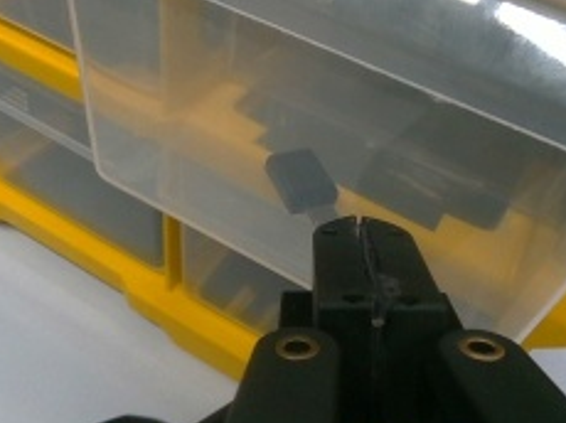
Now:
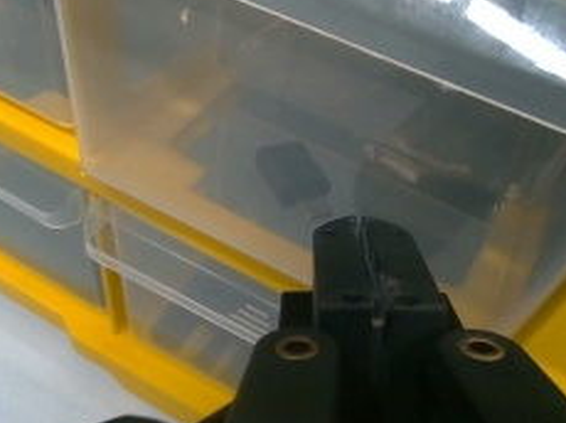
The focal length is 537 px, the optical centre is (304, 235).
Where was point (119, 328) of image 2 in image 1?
[173, 284]
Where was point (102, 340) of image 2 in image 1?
[156, 296]
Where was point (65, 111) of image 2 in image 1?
[146, 74]
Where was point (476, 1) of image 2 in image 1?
moved
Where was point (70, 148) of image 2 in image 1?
[148, 107]
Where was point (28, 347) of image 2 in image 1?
[85, 305]
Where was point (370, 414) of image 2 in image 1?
on the gripper
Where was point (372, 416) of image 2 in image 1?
on the gripper
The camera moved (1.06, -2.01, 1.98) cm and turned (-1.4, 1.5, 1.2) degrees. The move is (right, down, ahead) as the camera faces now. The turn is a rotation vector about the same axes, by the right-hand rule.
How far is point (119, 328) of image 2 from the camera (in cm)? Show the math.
In image 1: (173, 284)
Lens distortion: small
Corrected for the turn = (173, 284) rotated by (1.4, -1.5, -1.2) degrees = (159, 274)
Parallax in y = 274 - 328 = -54 px
Pixels from centre = 274 - 235 = 39 px
Depth = (focal length * move down - pixels from centre * move ahead) / parallax = (537 * (-2.01) - 39 * 1.98) / (-54) = (-1079.37 - 77.22) / (-54) = -1156.59 / (-54) = 21.4 cm
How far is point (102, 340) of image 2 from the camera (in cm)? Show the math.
In image 1: (156, 296)
Lens distortion: small
Corrected for the turn = (156, 296) rotated by (1.4, -1.5, -1.2) degrees = (142, 286)
Parallax in y = 286 - 340 = -54 px
Pixels from centre = 286 - 235 = 51 px
Depth = (focal length * move down - pixels from centre * move ahead) / parallax = (537 * (-2.01) - 51 * 1.98) / (-54) = (-1079.37 - 100.98) / (-54) = -1180.35 / (-54) = 21.9 cm
